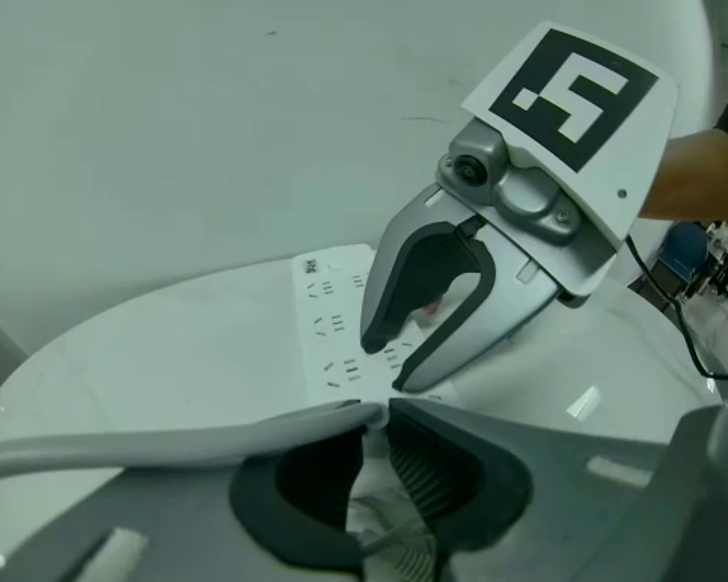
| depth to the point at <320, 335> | 16.6 cm |
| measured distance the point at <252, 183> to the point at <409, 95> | 19.7 cm |
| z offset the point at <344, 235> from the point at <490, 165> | 19.6 cm |
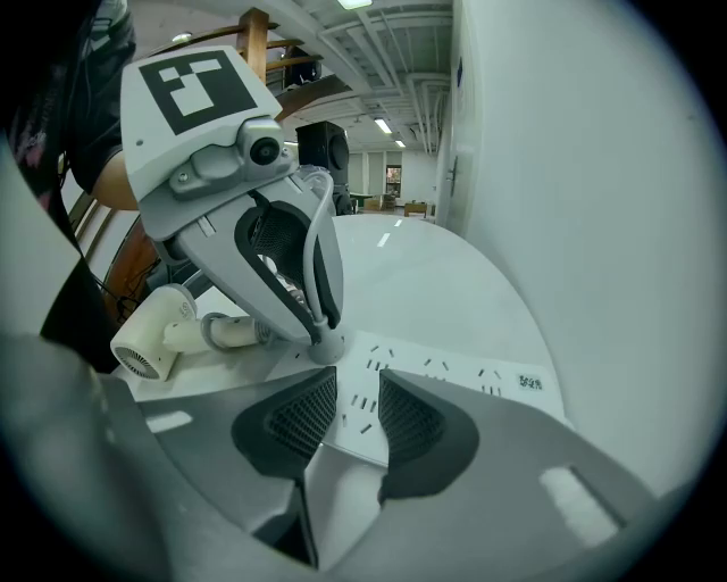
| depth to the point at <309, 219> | 12.2 cm |
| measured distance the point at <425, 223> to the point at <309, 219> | 55.8 cm |
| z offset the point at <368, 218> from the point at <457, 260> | 32.8 cm |
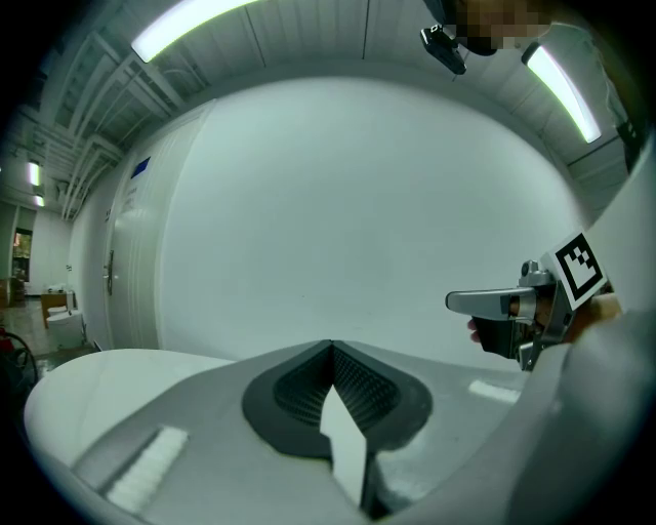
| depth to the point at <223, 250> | 46.4 cm |
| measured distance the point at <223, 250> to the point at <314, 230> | 31.5 cm |
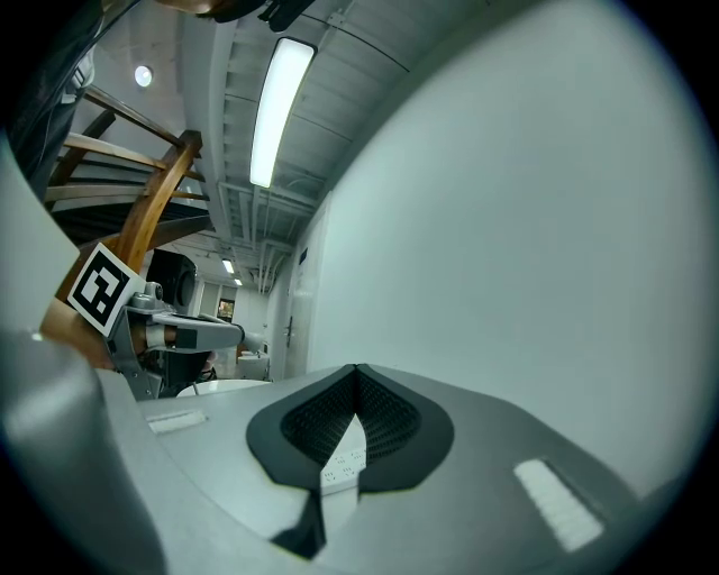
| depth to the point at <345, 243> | 82.0 cm |
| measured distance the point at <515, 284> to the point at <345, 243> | 70.5 cm |
